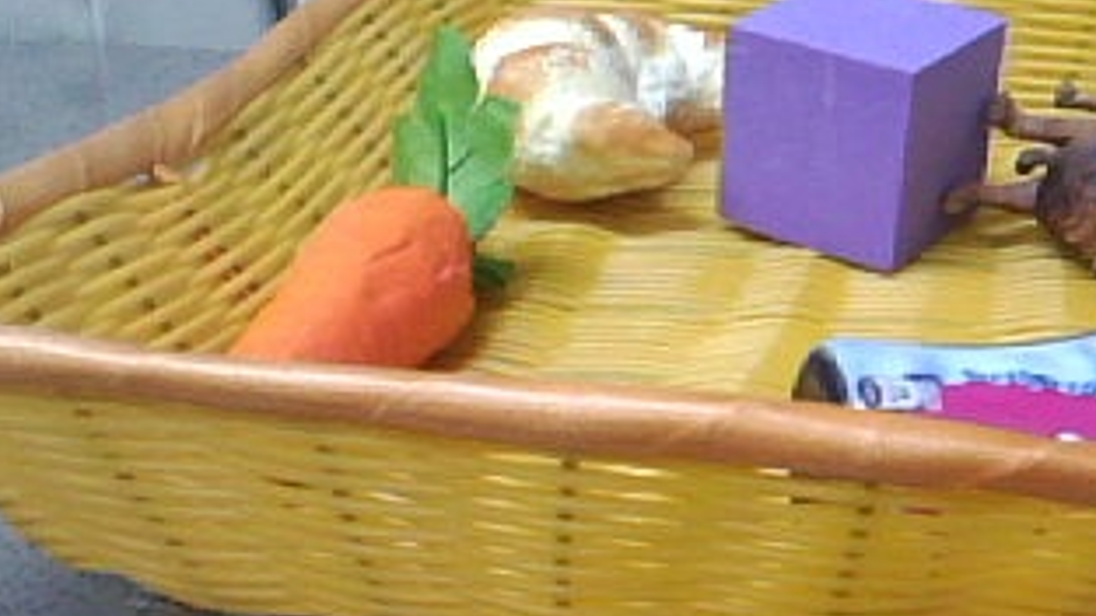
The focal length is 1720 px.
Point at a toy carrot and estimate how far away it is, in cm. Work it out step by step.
Pixel: (376, 292)
Endpoints: (352, 196), (484, 283)
Size in pixels = √((484 − 352)² + (283 − 196)²) = 158 px
Physical size ≈ 3.7 cm
Distance from the camera = focal length × physical size / size in pixels = 1720 × 3.7 / 158 = 40.3 cm
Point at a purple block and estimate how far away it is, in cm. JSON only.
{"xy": [859, 82], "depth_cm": 46.2}
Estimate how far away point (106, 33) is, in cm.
78.1
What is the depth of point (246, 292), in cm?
40.5
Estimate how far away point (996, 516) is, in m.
0.257
